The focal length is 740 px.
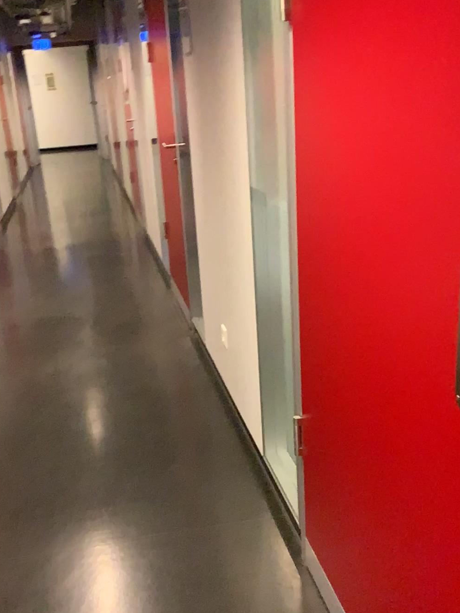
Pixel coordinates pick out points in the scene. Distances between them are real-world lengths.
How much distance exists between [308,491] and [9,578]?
0.97 m

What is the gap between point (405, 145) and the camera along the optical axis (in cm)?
121

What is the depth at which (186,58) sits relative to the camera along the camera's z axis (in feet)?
9.68

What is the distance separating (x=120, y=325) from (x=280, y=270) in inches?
96.8

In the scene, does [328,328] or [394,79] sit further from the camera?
[328,328]

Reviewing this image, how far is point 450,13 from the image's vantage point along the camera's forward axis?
103 centimetres

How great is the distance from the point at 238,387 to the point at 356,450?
122 cm

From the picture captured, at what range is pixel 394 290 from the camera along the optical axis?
1323 millimetres

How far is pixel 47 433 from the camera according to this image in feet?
10.5

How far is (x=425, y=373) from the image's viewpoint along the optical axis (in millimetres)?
1232

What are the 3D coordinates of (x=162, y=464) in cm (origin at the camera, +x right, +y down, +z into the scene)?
(-27, 62, 286)

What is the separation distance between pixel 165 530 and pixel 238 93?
1.48 meters

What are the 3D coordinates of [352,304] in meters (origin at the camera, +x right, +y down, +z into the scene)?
(0.25, 0.00, 1.54)

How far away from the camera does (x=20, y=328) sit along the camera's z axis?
464cm

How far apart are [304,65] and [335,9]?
9.5 inches

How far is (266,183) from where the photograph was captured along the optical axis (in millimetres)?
2309

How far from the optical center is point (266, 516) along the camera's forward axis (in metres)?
2.48

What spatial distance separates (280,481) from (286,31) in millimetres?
1427

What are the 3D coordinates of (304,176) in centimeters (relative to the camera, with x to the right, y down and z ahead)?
(18, -31, 177)
